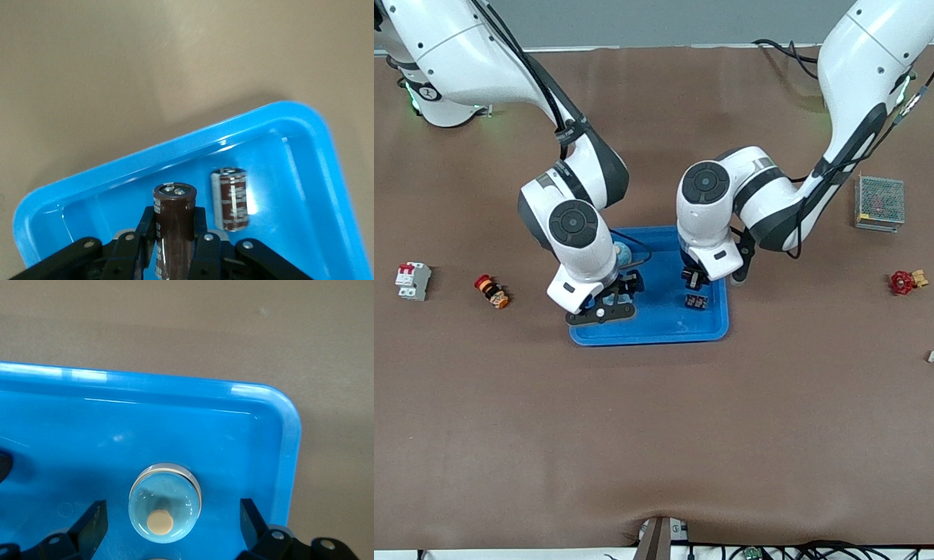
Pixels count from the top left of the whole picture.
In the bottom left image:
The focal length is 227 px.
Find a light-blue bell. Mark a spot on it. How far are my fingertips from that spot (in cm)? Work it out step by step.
Where the fingertips would meet: at (173, 503), depth ≈ 16.4 cm
Light-blue bell: at (165, 507), depth ≈ 17.2 cm
Forward = object depth - fingertip depth = 17.2 - 16.4 = 0.8 cm
Right of the fingertips ≈ -0.7 cm
Down from the fingertips ≈ 0.7 cm
Distance = sqrt(forward^2 + right^2 + down^2) = sqrt(0.8^2 + (-0.7)^2 + 0.7^2) = 1.3 cm
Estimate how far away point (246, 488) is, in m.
0.205
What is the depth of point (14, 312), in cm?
19.6
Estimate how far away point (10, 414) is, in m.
0.204
